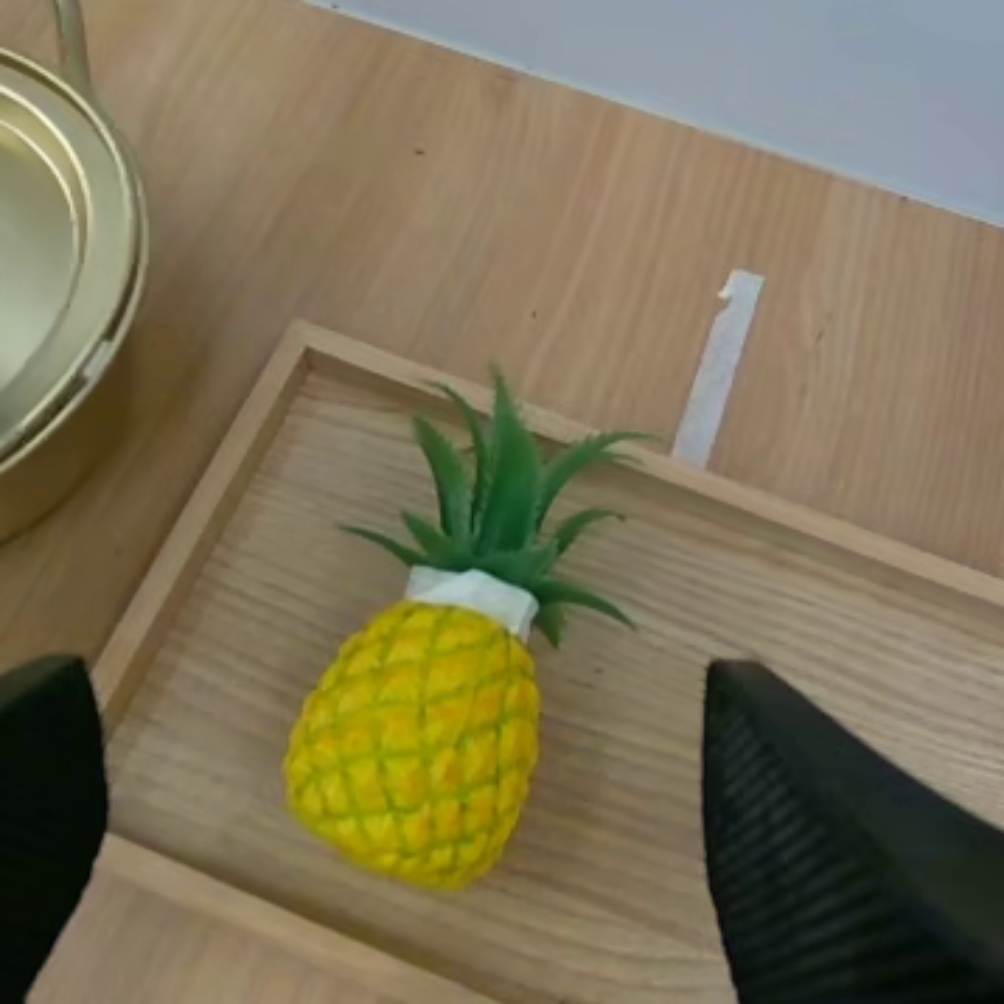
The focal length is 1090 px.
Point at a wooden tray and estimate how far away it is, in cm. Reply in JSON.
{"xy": [579, 952], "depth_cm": 27.5}
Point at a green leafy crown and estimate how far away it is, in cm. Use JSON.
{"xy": [497, 483], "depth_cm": 27.9}
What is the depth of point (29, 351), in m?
0.27
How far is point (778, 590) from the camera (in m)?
0.32
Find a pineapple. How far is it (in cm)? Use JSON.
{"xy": [410, 764], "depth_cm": 23.7}
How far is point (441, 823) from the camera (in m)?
0.24
